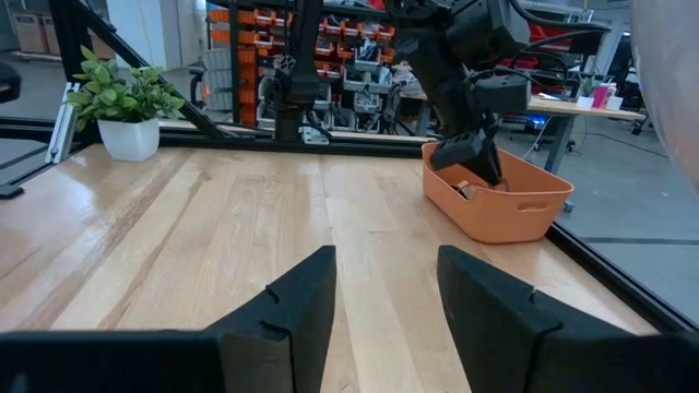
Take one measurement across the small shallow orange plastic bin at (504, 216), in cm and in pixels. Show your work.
Actual span: about 20.0 cm
Edges: (424, 163), (551, 224)
Apparent span = sqrt((551 - 424)^2 + (224 - 163)^2) = 141 px
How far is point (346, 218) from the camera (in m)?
0.479
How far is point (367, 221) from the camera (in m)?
0.479
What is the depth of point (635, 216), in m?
2.742
